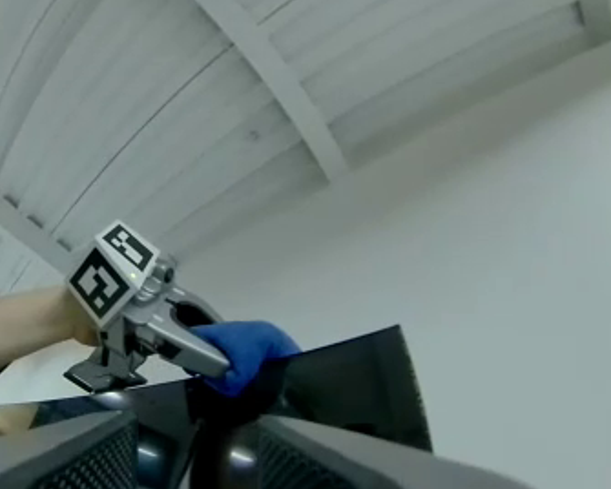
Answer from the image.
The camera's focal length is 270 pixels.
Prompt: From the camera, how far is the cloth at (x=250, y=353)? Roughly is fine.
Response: Somewhere near 252 millimeters.

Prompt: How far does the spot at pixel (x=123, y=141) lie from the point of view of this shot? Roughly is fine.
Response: 1157 millimeters or so.

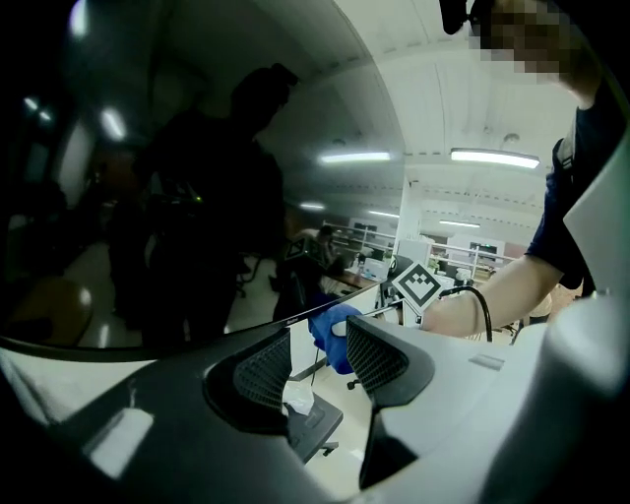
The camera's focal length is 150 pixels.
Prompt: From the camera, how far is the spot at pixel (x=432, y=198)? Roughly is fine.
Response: Somewhere near 2921 millimeters.

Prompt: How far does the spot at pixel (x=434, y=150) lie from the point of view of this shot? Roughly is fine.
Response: 1672 millimeters or so.

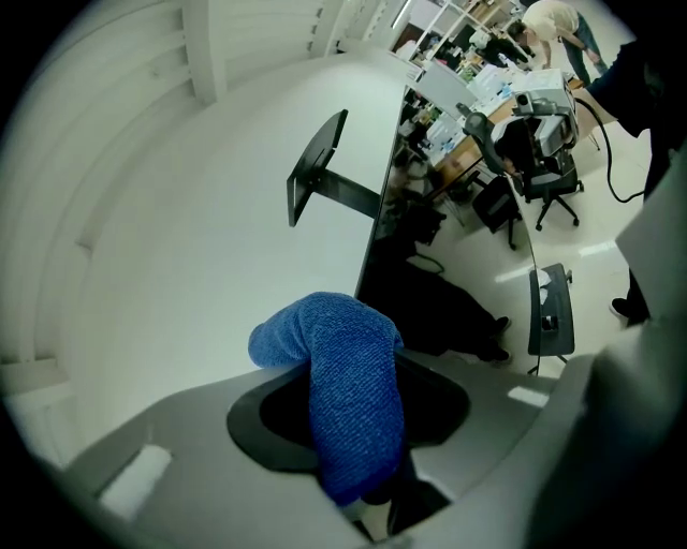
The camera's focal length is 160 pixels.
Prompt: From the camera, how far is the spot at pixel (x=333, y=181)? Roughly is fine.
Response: Somewhere near 316 millimeters.

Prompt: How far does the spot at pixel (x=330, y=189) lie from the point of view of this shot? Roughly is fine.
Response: 309 millimeters or so.

